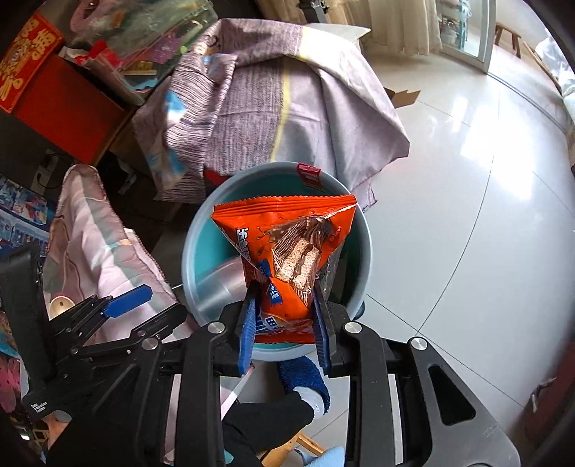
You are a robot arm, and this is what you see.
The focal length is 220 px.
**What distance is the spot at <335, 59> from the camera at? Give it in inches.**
In camera coordinates, the spot at <335, 59> has a depth of 10.7 in.

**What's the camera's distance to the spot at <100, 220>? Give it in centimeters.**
The spot at <100, 220> has a depth from the camera of 28.8 cm.

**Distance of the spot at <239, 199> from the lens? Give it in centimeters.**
The distance between the lens and the spot at <239, 199> is 30.1 cm.

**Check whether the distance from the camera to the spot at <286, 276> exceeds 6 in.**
no

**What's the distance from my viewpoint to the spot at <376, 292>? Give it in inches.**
In camera coordinates, the spot at <376, 292> has a depth of 22.2 in.

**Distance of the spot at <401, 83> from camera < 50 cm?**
no

